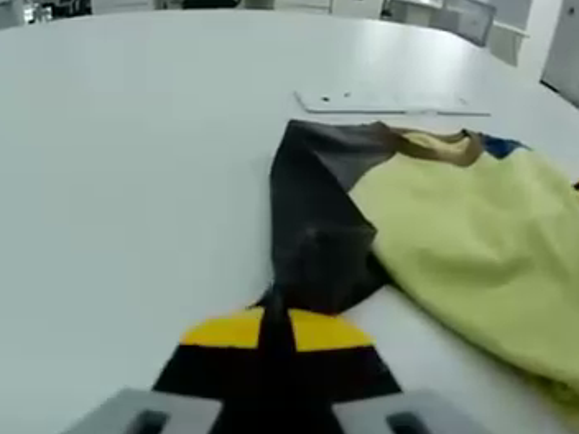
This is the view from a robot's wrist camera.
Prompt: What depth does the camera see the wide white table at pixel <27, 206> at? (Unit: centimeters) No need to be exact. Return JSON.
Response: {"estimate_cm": 20}

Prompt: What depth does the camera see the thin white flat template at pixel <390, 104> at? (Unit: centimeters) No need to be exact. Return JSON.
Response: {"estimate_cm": 41}

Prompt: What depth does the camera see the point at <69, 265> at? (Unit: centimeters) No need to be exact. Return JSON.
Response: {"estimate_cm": 18}

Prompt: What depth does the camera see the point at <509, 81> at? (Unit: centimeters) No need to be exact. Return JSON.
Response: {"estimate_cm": 63}

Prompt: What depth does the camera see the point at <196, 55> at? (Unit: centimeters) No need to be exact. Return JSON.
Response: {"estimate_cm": 47}

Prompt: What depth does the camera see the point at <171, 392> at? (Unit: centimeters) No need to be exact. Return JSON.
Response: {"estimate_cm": 7}

